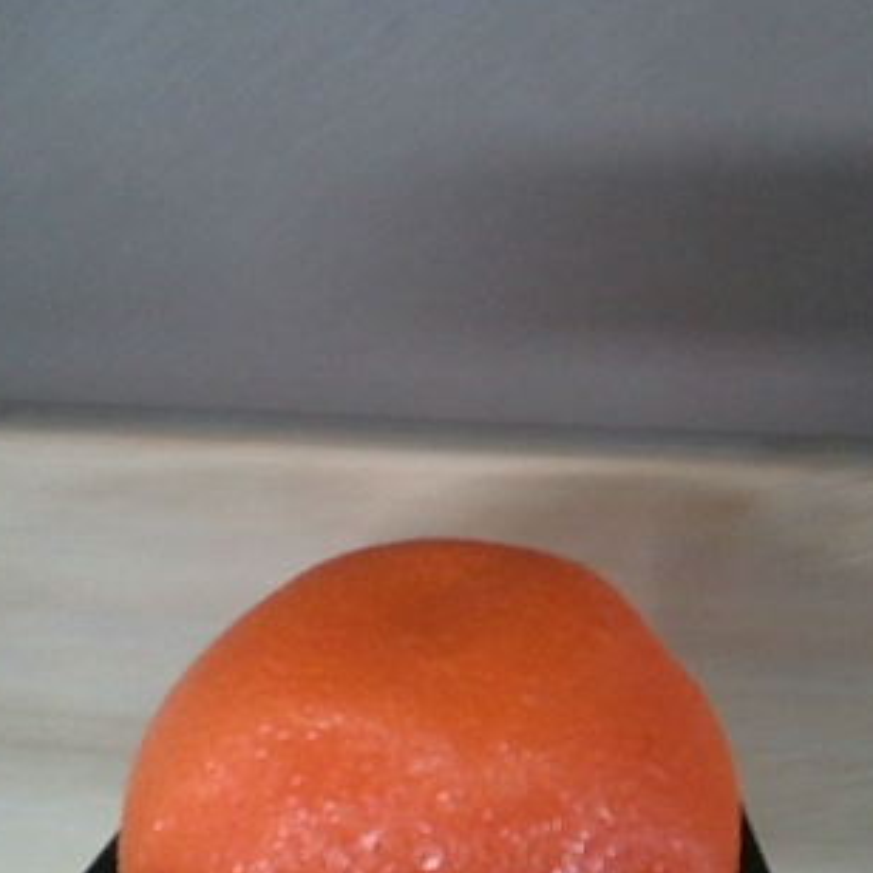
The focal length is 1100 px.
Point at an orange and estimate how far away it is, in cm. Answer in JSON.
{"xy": [432, 820], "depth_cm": 10.3}
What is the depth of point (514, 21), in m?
0.18
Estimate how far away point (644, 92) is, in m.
0.18
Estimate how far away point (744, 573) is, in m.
0.19
